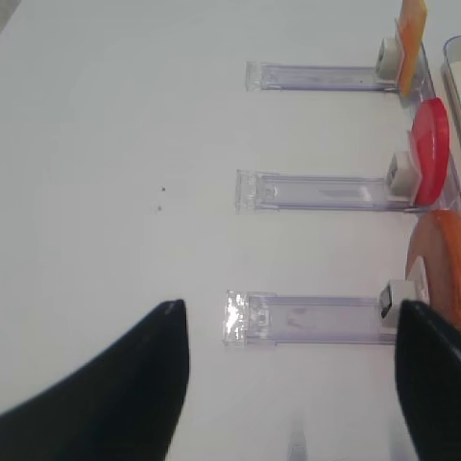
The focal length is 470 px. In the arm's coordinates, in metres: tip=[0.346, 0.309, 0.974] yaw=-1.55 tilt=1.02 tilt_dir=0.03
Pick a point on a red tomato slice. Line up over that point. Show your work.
Red tomato slice: pixel (431, 153)
Where the gripper would land: (294, 449)
Gap right in the picture ≈ 0.092 m
Gap up in the picture ≈ 0.164 m
Picture right, in the arm's axes = (cos(yaw), sin(yaw)) = (cos(-1.55), sin(-1.55)) = (0.021, -1.000)
Picture up, in the arm's axes = (-sin(yaw), cos(yaw)) = (1.000, 0.021)
Move = gap right * picture right + gap up * picture up = 0.092 * (0.021, -1.000) + 0.164 * (1.000, 0.021) = (0.166, -0.089) m
Goal = tip + move = (0.346, 0.309) + (0.166, -0.089) = (0.512, 0.220) m
Distance to move = sqrt(0.166^2 + (-0.089)^2) = 0.188 m
Lined up already (within 0.02 m)? 0.188 >= 0.02, so no
